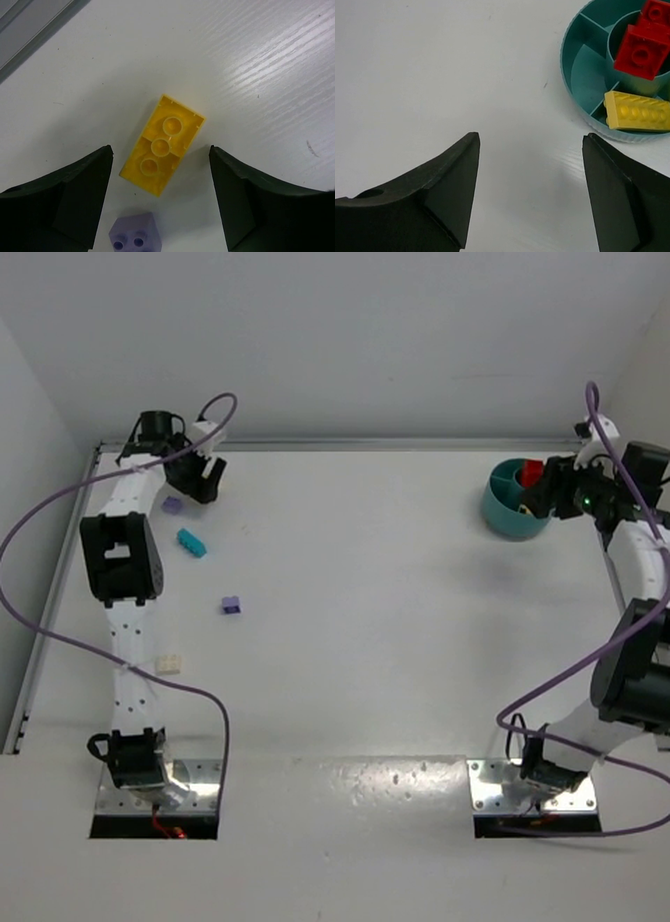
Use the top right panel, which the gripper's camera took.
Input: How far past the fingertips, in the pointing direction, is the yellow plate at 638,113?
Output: About 74mm along the axis.
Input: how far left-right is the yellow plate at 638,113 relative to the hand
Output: That's 95mm right.
